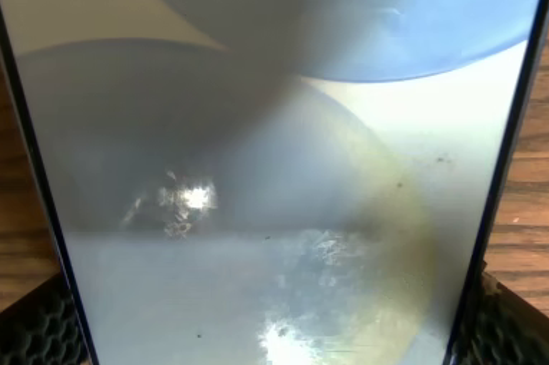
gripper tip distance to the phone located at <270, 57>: 0.054 metres
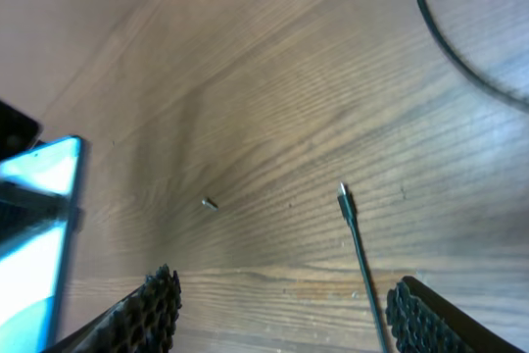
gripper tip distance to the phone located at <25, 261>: 0.159 metres
